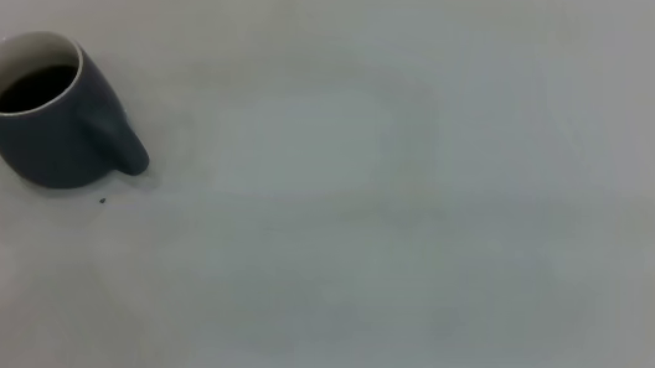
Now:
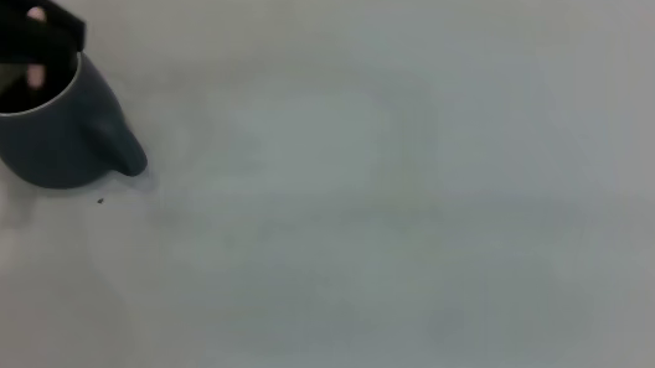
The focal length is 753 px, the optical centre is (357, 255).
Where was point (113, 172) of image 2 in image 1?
[115, 172]
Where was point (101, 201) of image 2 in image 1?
[103, 201]
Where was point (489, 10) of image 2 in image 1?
[490, 9]
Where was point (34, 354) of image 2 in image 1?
[36, 354]
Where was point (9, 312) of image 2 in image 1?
[12, 312]
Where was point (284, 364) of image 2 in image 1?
[286, 363]
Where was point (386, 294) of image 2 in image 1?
[387, 293]
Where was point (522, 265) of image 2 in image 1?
[523, 264]
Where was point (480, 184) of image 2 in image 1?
[481, 183]
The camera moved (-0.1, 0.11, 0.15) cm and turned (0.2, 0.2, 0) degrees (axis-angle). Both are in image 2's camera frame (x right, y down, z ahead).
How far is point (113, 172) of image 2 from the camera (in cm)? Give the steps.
Same point in image 1: (115, 172)
Lens distortion: small
With the camera's turn undone = (115, 172) rotated by (-0.2, -0.2, 0) degrees = (112, 175)
Parallax in y = 175 − 172 = 3 px, too small to triangulate
Estimated depth ≈ 52.3 cm
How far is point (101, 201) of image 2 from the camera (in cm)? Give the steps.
Same point in image 1: (103, 201)
Lens distortion: small
With the camera's turn undone = (103, 201) rotated by (-0.2, -0.2, 0) degrees = (100, 204)
Parallax in y = 204 − 201 = 3 px, too small to triangulate
Estimated depth ≈ 51.3 cm
